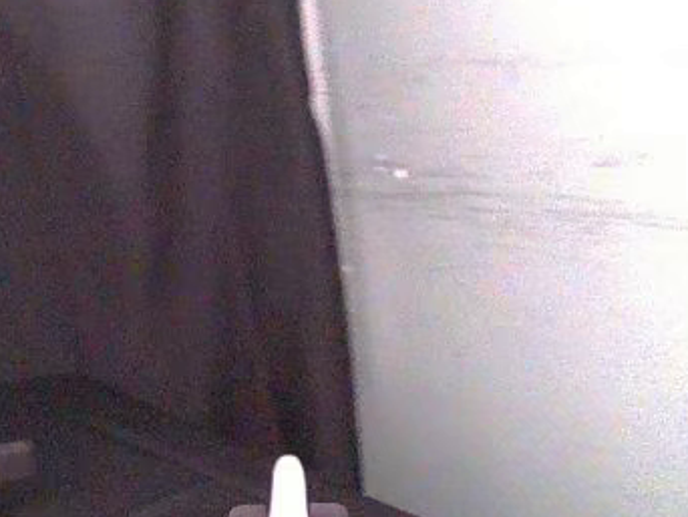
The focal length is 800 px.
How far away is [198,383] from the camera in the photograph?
0.918m

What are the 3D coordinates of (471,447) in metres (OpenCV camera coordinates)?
(0.134, 0.204, 0.888)

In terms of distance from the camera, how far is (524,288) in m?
0.801

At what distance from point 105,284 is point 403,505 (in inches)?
17.47

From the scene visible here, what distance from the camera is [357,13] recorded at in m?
0.846

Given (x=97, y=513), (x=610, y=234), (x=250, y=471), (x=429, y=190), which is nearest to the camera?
(x=97, y=513)

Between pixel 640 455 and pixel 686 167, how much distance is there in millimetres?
268

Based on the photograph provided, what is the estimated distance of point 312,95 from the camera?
887 millimetres

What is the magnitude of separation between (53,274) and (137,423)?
0.214 m

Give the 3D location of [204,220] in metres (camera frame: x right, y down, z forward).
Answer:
(-0.158, -0.043, 0.881)

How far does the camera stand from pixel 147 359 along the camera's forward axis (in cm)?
88.9

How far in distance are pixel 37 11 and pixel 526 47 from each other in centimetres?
47.4

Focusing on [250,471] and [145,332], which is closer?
[250,471]

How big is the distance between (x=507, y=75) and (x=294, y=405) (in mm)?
443

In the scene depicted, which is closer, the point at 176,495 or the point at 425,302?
the point at 176,495

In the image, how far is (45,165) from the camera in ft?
2.610

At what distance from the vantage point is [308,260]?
0.900 meters

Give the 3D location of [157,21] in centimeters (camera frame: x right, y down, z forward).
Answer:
(-19.8, -25.3, 81.7)

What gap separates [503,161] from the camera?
781 mm

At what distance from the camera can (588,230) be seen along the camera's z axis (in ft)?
2.441

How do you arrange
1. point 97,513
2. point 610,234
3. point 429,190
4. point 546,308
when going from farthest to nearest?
point 429,190 > point 546,308 > point 610,234 > point 97,513

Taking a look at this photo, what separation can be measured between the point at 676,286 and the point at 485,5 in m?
0.300

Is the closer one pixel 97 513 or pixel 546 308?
pixel 97 513
